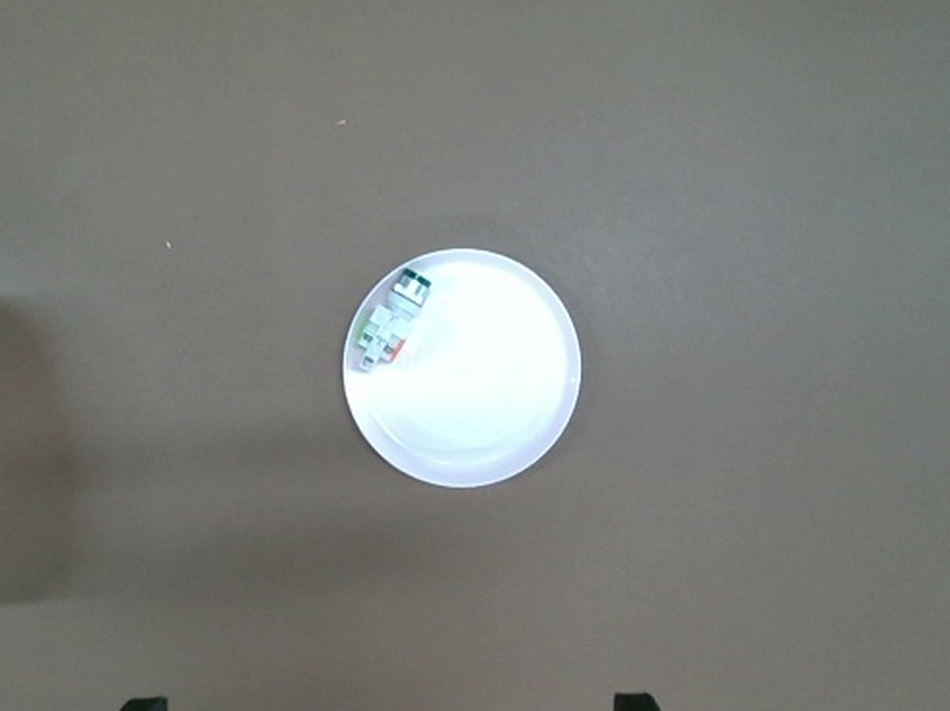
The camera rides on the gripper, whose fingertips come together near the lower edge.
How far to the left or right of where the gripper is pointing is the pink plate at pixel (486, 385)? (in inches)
2.0 to the right
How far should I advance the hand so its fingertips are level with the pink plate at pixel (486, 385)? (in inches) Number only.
17.5
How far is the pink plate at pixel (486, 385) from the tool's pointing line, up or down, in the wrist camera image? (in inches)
1.9 up
